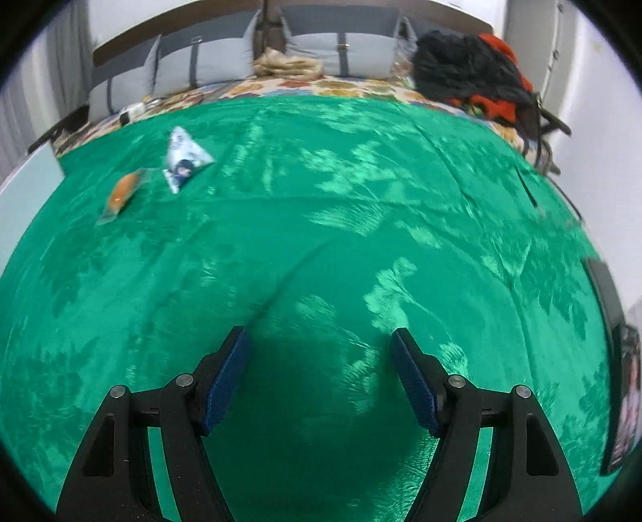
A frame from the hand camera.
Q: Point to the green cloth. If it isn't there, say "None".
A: (321, 241)
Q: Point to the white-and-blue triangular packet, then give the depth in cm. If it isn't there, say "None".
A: (185, 159), 20 centimeters
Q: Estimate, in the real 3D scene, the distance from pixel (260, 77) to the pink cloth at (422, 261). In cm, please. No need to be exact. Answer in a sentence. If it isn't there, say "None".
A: None
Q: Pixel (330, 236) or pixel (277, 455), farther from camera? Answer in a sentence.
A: Pixel (330, 236) is the farther one.
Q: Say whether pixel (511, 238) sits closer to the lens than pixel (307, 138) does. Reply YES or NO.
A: YES.
